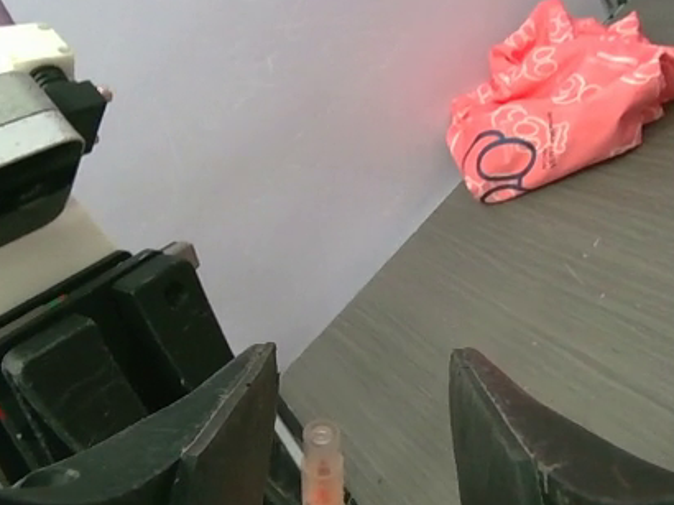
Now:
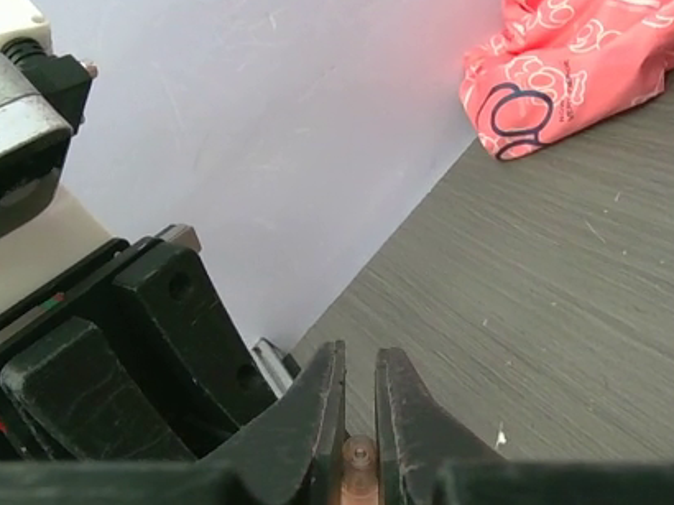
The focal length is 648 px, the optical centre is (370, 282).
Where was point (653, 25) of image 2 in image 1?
[631, 82]
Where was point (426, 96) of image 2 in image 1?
[414, 139]
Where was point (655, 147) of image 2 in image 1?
[632, 196]
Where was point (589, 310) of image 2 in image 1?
[568, 350]
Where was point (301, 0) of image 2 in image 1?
[297, 44]
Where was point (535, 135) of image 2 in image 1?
[518, 181]
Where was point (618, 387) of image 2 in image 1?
[596, 425]
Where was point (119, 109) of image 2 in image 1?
[116, 141]
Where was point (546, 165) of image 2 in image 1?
[529, 209]
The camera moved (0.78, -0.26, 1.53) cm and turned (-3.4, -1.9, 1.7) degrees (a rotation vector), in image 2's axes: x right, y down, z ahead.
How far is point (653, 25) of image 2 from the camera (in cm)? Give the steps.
Same point in image 1: (631, 82)
Lens distortion: small
With the camera's turn undone = (631, 82) rotated by (3.4, 1.9, -1.7) degrees = (655, 28)
Shift in y = 28 − 25 = 3 px, too small to triangulate
Depth by eye ≈ 57.1 cm
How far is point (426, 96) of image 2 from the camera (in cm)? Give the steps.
Same point in image 1: (414, 139)
Lens distortion: small
With the camera's turn undone = (414, 139) rotated by (3.4, 1.9, -1.7) degrees = (432, 96)
Shift in x = 432 − 426 = 6 px, too small to triangulate
Depth by eye ≈ 80.7 cm
